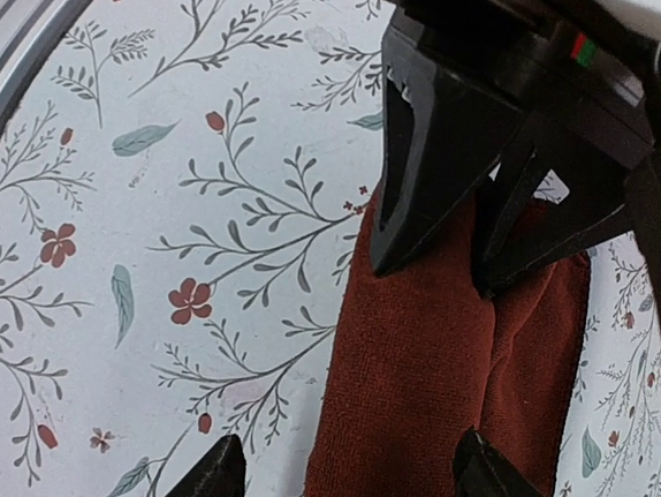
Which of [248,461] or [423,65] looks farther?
[248,461]

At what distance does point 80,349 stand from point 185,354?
45 millimetres

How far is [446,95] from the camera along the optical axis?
0.071m

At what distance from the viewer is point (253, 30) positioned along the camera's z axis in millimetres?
176

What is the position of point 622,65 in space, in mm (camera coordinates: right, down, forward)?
(61, -39, 61)

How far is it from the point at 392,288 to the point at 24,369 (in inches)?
5.92

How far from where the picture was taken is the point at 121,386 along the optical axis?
0.133m

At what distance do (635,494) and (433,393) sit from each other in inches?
9.22

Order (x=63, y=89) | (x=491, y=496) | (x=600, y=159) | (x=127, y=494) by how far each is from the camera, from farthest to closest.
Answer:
(x=63, y=89) → (x=127, y=494) → (x=600, y=159) → (x=491, y=496)

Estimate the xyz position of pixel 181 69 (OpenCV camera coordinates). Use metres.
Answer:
(-0.070, -0.083, 0.163)

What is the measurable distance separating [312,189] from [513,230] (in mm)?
84

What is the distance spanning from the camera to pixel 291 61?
6.96 inches

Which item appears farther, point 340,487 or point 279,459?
point 279,459

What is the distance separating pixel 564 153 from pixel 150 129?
0.162 m

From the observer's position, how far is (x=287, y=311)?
0.154 m

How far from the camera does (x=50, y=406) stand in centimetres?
12.3

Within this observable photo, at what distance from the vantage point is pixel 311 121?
173 mm

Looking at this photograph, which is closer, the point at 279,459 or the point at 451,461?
the point at 451,461

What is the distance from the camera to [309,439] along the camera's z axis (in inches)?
5.74

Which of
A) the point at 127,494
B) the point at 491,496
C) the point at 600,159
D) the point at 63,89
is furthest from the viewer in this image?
the point at 63,89

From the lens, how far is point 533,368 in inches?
6.44

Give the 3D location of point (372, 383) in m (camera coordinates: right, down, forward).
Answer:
(0.013, 0.041, 0.114)

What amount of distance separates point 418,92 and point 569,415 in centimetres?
19.5
